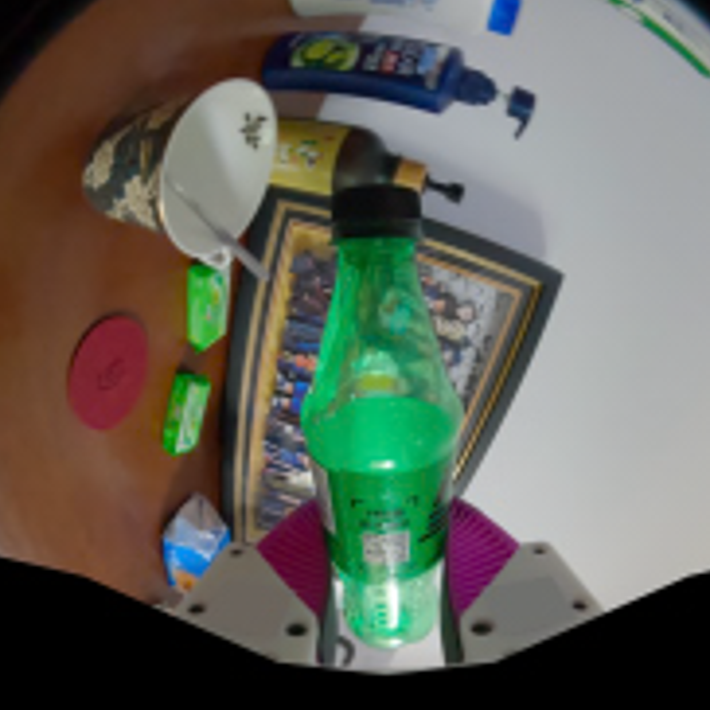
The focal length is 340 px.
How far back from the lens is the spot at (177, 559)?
Approximately 322 millimetres.

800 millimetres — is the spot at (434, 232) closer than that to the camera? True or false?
True.

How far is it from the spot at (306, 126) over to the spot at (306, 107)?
Around 156 millimetres.

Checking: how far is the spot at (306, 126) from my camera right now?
239 millimetres from the camera.

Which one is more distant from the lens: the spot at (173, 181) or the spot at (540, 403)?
The spot at (540, 403) is deeper.

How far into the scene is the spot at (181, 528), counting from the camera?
The camera is 330 millimetres from the spot at (181, 528).

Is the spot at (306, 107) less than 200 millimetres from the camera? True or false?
False.

